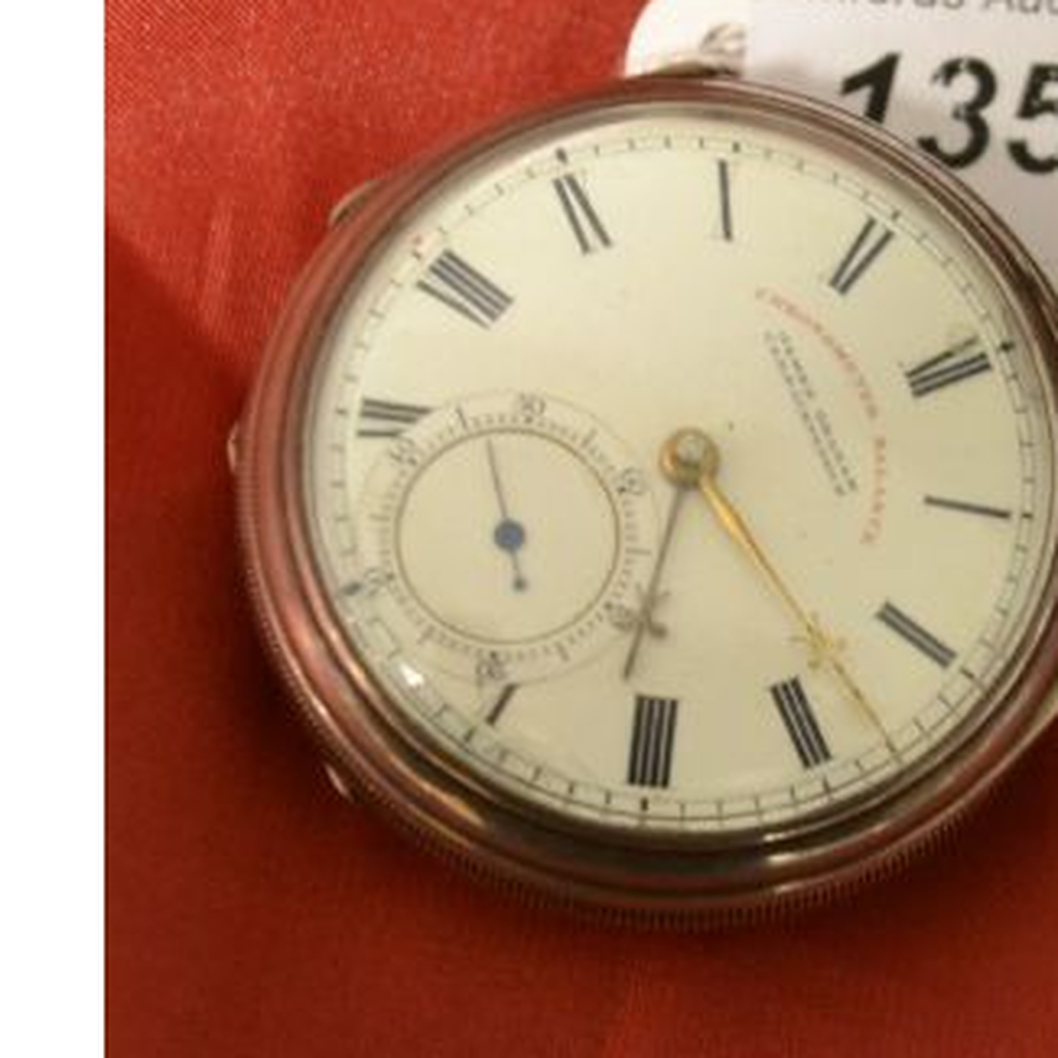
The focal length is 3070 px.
Is distance camera to the pocket watch located at (704, 486) smaller than 100 millimetres? (yes/no)

No.

the camera and point (919, 584) more than 300 millimetres apart? (yes/no)

No.

the camera and the gold watch hand located at (701, 476) less than 100 millimetres apart? (yes/no)

No.

What depth does the camera see point (486, 662) at?

178 millimetres.

distance camera point (922, 701)

182 millimetres.

